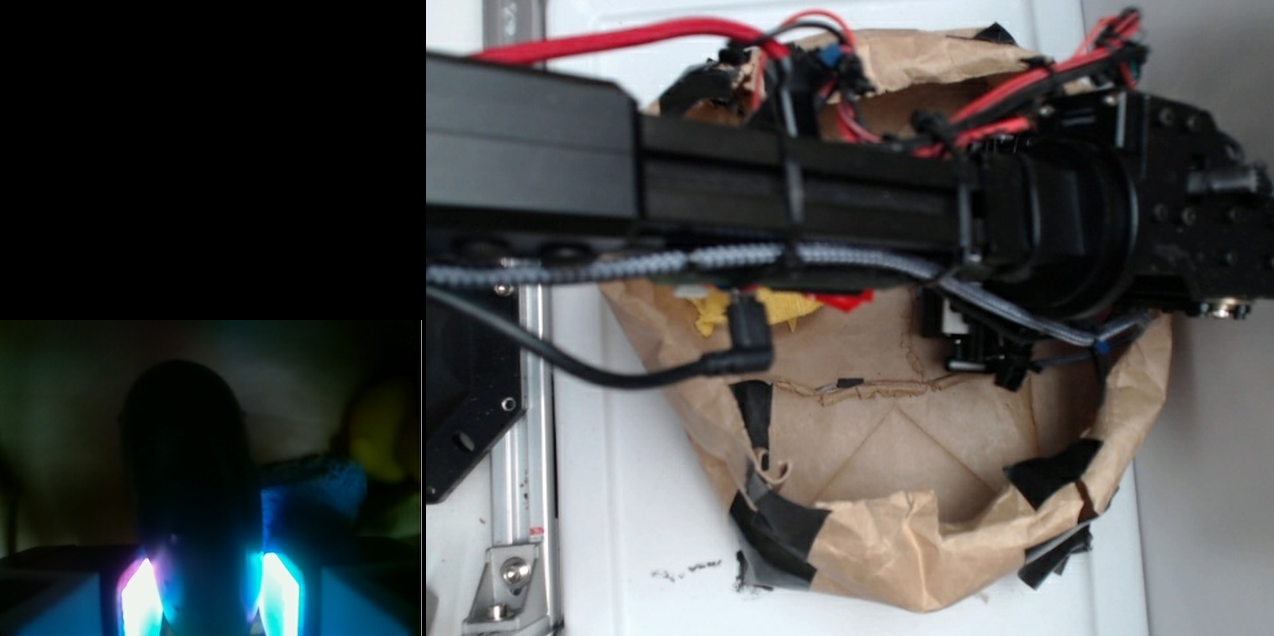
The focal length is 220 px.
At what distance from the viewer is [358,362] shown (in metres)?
0.071
